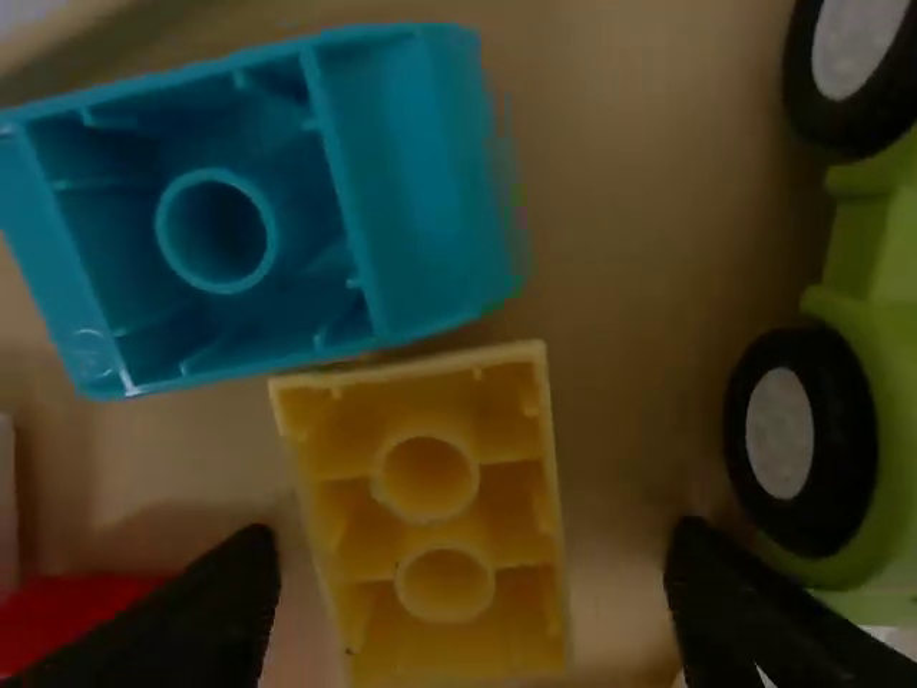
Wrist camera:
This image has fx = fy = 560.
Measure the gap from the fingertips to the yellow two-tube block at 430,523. ~1.0 inches.
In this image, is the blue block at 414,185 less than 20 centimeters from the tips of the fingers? Yes.
